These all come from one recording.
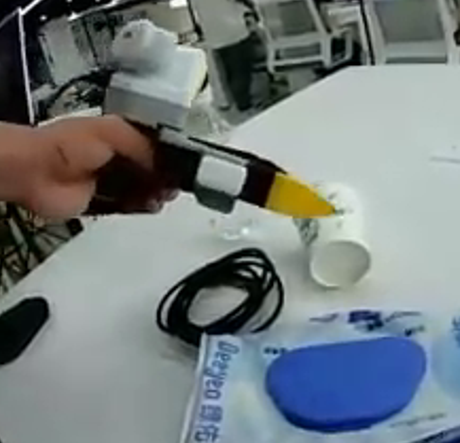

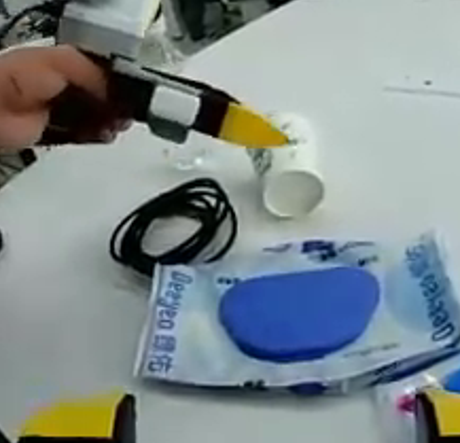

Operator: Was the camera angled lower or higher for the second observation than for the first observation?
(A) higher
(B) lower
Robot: B
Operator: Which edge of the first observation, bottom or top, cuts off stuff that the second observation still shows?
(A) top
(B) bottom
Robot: B
